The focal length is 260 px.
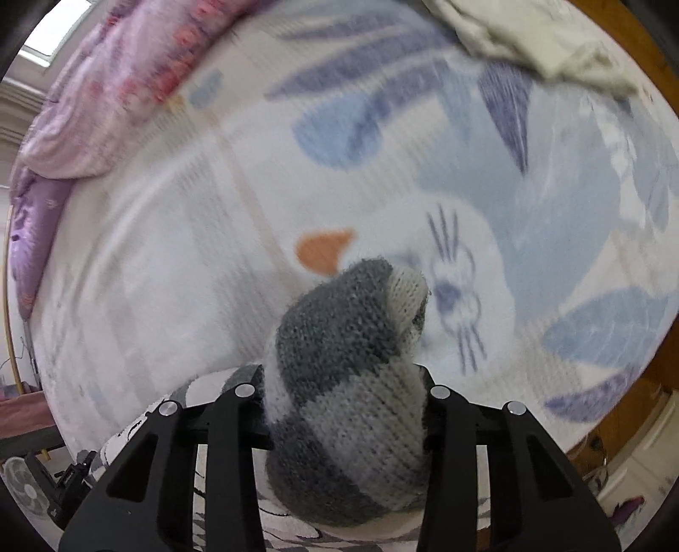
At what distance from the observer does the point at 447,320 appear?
17.6 cm

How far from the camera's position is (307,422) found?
2.57 inches

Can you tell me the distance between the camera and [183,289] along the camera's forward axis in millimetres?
224

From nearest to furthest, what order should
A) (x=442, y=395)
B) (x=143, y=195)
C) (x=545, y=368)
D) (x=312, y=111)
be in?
1. (x=442, y=395)
2. (x=545, y=368)
3. (x=312, y=111)
4. (x=143, y=195)

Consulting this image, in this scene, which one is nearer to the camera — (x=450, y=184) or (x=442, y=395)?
(x=442, y=395)

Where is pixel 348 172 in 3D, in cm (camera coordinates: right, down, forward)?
(0.8, -8.3, 19.4)

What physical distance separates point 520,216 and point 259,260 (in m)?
0.211

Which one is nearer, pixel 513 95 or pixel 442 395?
pixel 442 395

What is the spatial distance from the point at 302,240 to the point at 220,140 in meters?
0.153

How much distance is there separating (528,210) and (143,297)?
1.264 feet

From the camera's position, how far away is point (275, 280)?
20.2cm

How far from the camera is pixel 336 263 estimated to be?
0.634ft

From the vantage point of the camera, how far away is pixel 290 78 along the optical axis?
0.215 m

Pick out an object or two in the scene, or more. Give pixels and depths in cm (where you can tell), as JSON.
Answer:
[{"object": "sweater", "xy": [339, 331], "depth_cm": 7.7}, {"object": "cream garment", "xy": [542, 38]}]

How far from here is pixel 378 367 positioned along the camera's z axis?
70mm

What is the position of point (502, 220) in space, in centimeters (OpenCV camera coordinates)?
(12.3, -4.4, 16.7)

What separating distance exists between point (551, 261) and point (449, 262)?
0.090 meters

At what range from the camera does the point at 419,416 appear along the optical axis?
6.6cm
